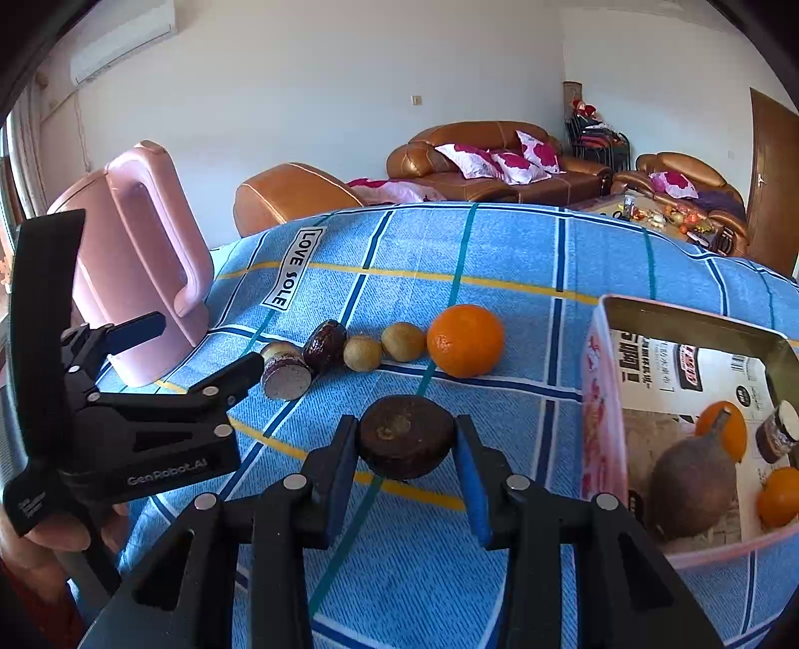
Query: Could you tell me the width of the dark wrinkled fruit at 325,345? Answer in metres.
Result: It measures about 0.035 metres.
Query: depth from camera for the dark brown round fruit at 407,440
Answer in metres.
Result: It's 0.104 metres away.
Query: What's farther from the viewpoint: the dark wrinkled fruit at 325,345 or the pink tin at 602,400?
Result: My answer is the dark wrinkled fruit.
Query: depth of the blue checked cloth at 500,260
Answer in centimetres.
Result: Its depth is about 22.3 centimetres.
